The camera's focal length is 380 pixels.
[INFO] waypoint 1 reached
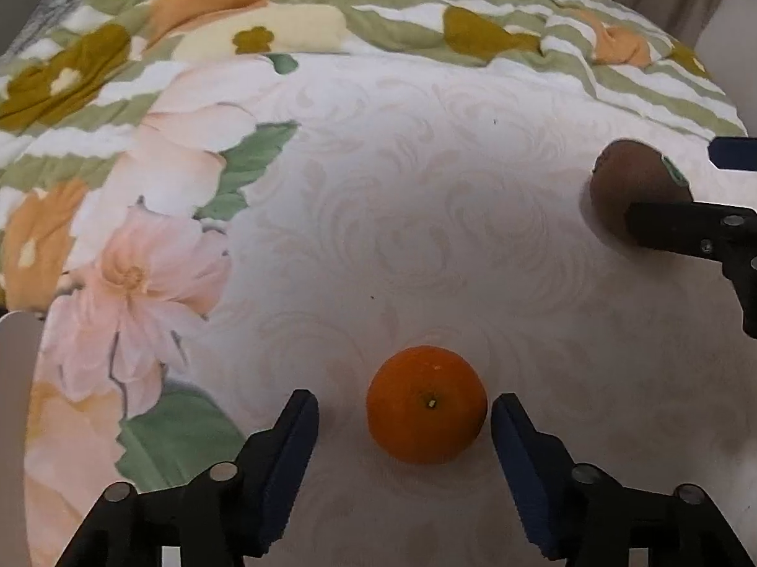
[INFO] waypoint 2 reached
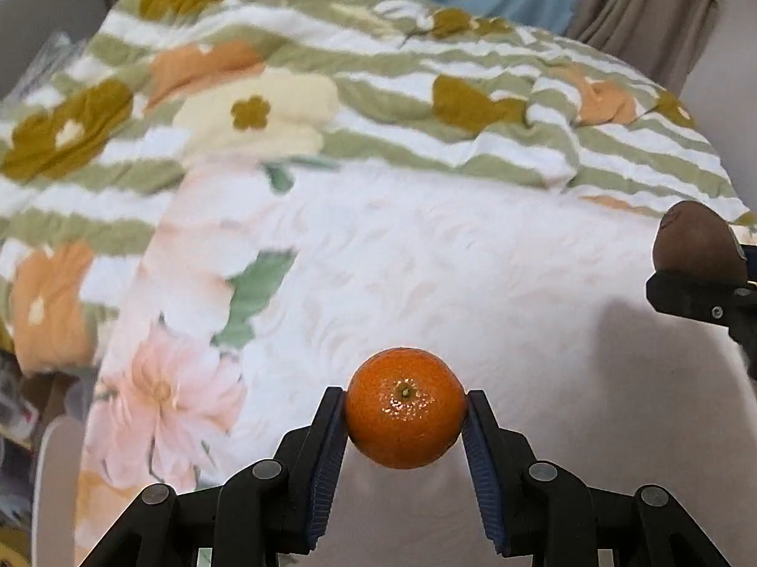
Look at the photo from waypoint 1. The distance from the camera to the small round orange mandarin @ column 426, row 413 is 10.1 cm.
